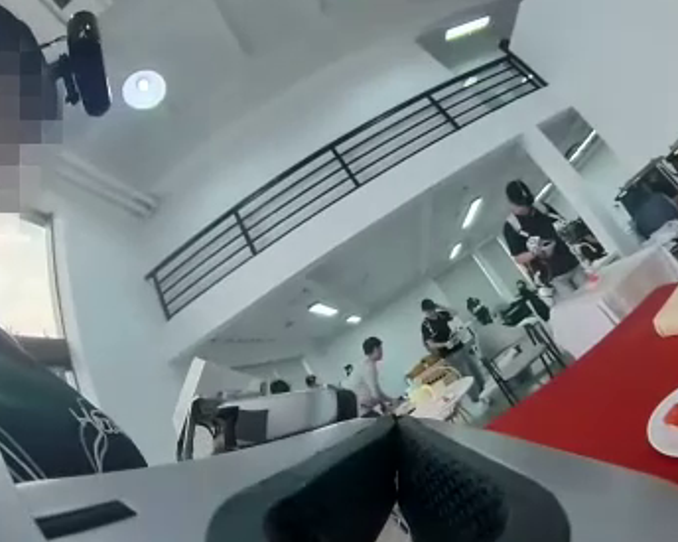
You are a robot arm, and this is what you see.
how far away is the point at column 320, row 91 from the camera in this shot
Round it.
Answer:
393 cm
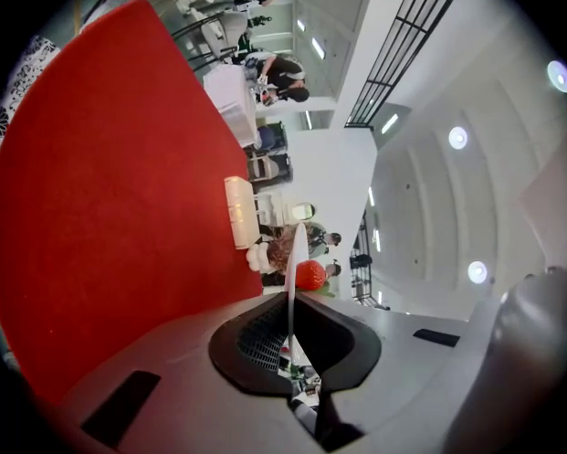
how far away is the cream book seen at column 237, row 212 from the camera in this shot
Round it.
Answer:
39 cm
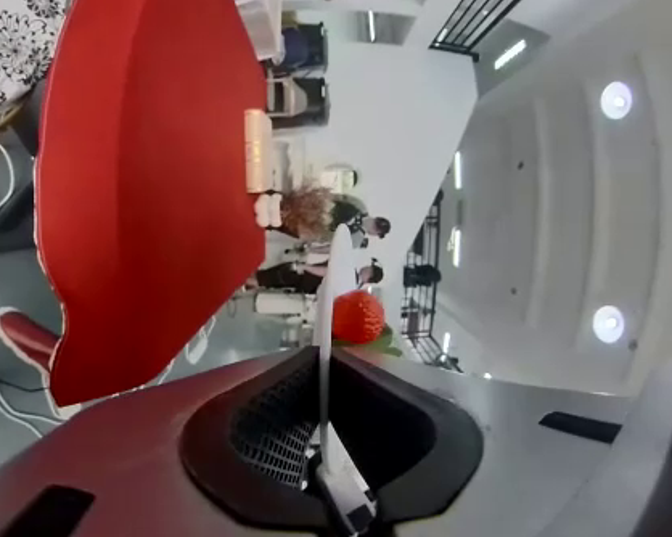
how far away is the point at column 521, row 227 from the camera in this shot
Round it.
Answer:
485 cm
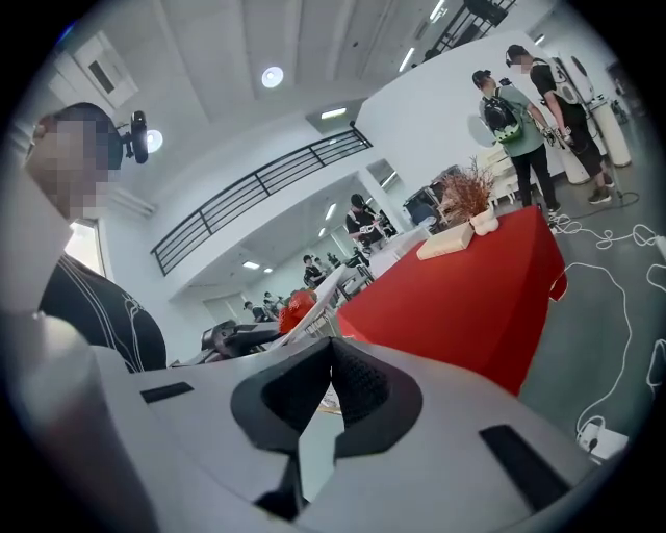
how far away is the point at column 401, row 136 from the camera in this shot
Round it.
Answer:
278 cm
